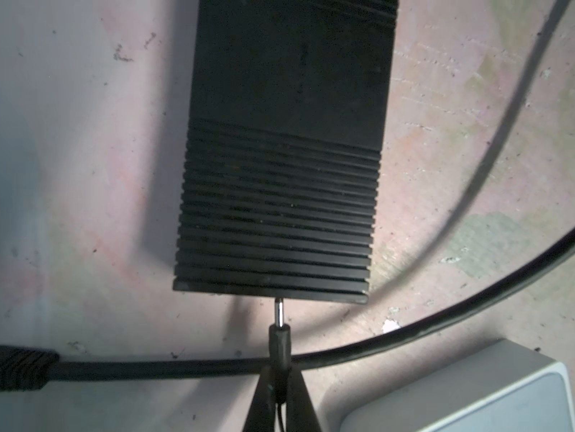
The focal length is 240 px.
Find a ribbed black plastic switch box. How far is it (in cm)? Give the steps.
Location: (291, 77)
Edge pixels: (188, 136), (380, 153)
Span in pixels = sqrt((380 - 188)^2 + (153 - 136)^2) = 193 px
Physical span: about 6.5 cm
Depth = focal length * physical span / span in pixels = 240 * 6.5 / 193 = 8.1 cm
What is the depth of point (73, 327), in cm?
9.6
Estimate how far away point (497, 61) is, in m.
0.120
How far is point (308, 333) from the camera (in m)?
0.112
